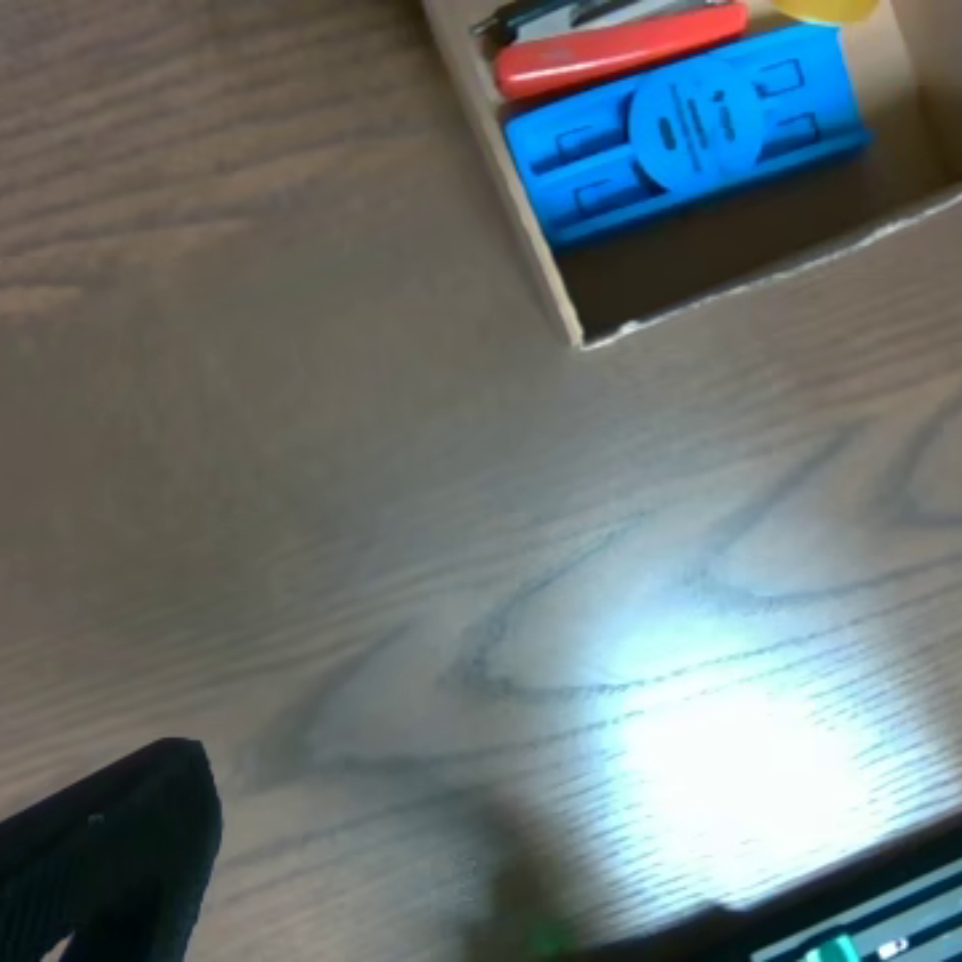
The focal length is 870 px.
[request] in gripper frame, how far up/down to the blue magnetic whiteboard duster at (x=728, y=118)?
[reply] 5.1 centimetres up
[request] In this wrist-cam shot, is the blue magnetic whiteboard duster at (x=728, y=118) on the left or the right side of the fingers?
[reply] right
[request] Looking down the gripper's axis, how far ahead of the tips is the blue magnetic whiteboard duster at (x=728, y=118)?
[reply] 29.7 centimetres
